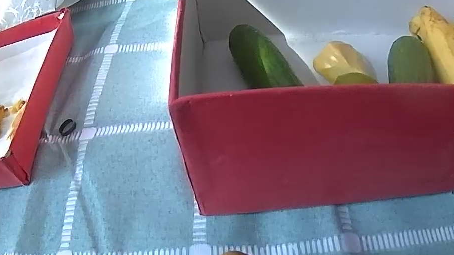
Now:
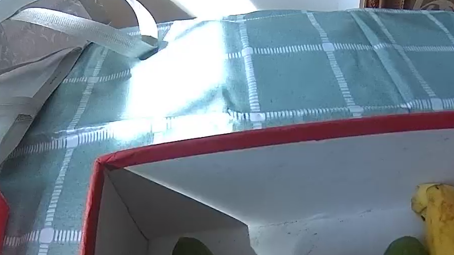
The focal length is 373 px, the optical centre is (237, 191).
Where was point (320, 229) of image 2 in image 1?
[340, 40]
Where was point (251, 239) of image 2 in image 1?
[288, 42]
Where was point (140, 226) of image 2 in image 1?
[201, 25]
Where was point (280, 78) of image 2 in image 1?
out of view
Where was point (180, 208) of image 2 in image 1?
[236, 8]
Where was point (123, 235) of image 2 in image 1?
[195, 14]
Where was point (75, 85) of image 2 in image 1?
out of view
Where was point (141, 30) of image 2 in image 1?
out of view
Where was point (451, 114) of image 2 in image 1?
out of view
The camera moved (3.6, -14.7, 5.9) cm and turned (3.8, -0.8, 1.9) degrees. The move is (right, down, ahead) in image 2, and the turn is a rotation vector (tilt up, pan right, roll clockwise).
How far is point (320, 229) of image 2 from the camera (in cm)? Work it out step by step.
Same point in image 1: (340, 40)
Lens distortion: too large to triangulate
Estimated depth ≈ 25.8 cm
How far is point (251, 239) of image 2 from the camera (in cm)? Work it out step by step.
Same point in image 1: (288, 42)
Lens distortion: too large to triangulate
Estimated depth ≈ 25.8 cm
